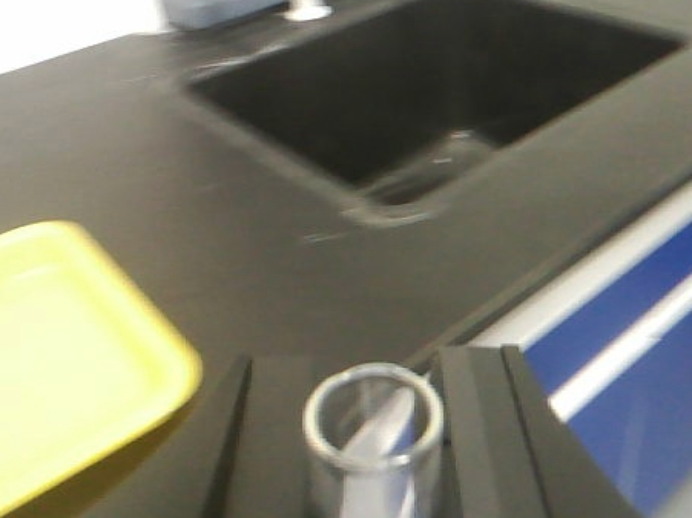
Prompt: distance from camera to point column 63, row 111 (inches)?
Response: 34.9

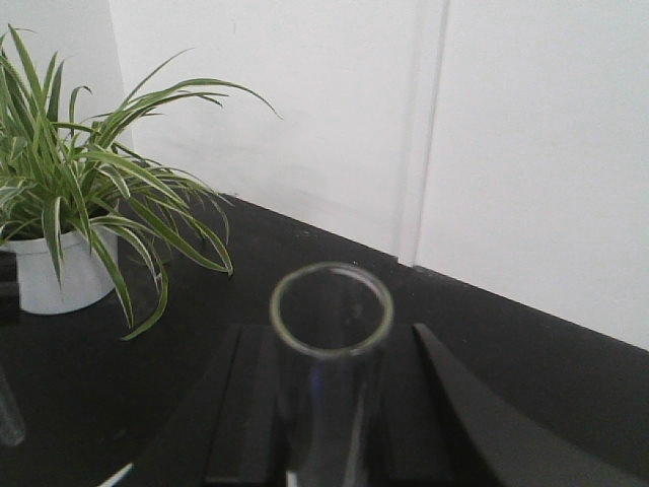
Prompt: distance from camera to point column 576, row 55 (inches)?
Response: 22.9

